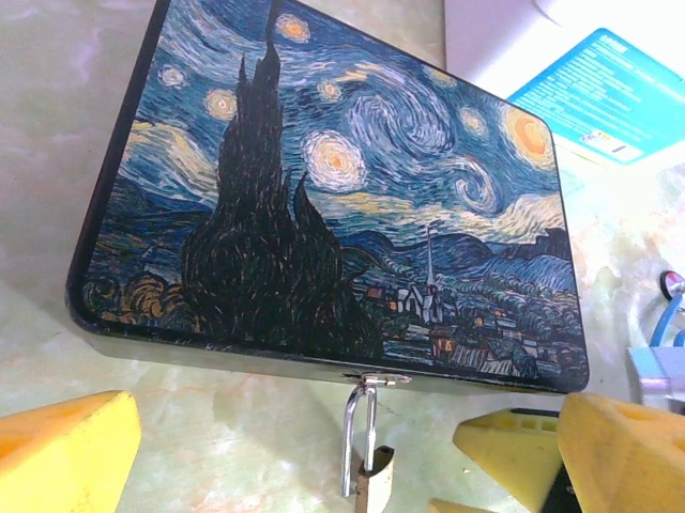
If I'm looking through this camera, how far away is the spot at pixel (632, 139)?
40.7 cm, roughly.

What distance separates the spot at pixel (632, 139) from the spot at pixel (40, 176)?
Roughly 48.4 cm in a straight line.

The spot at pixel (254, 486) or the spot at pixel (607, 353): which one is farther away from the camera?
The spot at pixel (607, 353), by depth.

How far off is the spot at pixel (607, 353) from the spot at pixel (644, 83)?
Approximately 22.9 cm.

If I'm looking through this camera, how far away is the spot at pixel (644, 83)?
34.0 cm, roughly.

Let me know the depth of the spot at pixel (514, 128).
Maybe 26.1 cm.

Next, the distance between the spot at pixel (514, 128) and the spot at pixel (644, 205).
Just about 32.7 cm.

